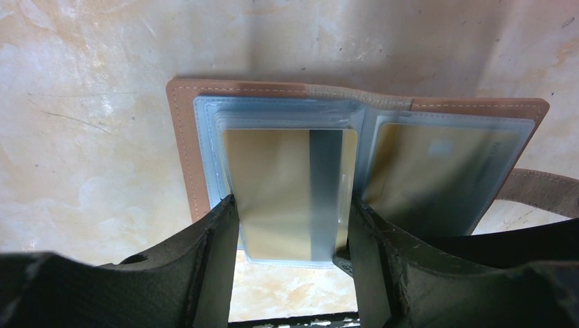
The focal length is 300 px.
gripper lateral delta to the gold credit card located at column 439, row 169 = right: 6.5 centimetres
